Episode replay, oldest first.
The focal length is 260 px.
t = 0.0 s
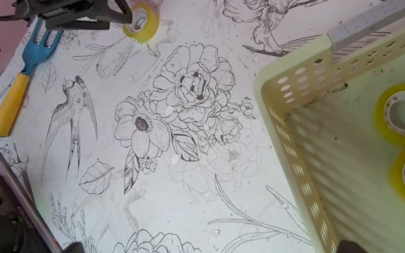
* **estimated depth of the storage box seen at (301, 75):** 20.7 cm
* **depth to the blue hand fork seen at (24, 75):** 43.6 cm
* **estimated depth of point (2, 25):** 50.8 cm
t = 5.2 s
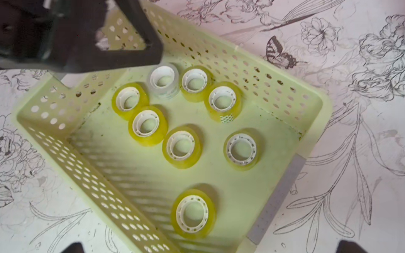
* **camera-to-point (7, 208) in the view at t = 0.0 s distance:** 39.6 cm
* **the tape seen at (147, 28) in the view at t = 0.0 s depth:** 34.9 cm
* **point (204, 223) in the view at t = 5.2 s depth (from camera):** 29.1 cm
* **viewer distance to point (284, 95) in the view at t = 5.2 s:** 28.7 cm
